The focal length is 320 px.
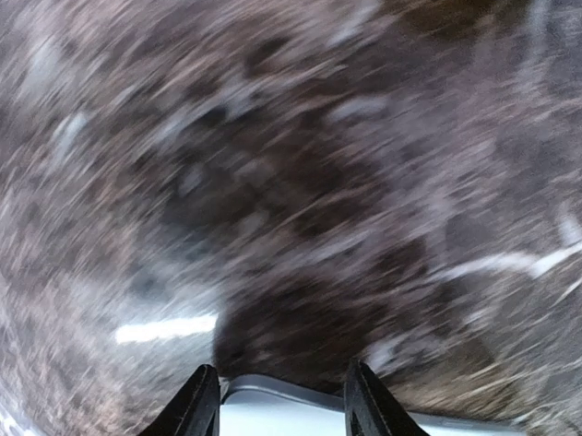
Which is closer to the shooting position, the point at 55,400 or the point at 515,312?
the point at 515,312

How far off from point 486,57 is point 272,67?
0.198ft

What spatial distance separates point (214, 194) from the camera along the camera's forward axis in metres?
0.083

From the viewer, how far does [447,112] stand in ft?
0.244

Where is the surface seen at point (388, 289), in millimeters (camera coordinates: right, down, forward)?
(28, 21, 87)

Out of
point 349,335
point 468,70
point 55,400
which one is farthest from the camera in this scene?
point 55,400

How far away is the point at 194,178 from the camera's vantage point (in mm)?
82

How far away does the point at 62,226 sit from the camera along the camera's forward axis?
0.088m

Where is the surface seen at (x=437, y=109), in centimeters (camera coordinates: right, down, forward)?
(3.9, -2.9, 7.4)

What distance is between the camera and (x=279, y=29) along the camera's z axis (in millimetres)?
72

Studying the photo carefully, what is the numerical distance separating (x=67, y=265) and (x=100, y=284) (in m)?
0.015

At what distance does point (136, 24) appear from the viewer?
7.2cm

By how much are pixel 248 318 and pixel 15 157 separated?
0.336 ft

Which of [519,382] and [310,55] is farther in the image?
[519,382]

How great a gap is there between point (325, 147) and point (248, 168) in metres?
0.020

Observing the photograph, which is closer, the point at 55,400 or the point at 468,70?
the point at 468,70

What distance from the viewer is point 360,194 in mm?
81

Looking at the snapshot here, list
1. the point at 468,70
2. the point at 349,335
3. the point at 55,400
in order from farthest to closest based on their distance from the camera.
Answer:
the point at 55,400 → the point at 349,335 → the point at 468,70

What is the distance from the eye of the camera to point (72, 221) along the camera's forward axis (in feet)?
0.287

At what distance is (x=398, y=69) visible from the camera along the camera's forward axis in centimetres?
7.3

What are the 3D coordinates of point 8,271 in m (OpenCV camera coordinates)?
(-0.119, 0.023, 0.095)

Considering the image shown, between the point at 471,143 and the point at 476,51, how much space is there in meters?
0.027

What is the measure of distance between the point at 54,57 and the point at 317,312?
0.118 metres
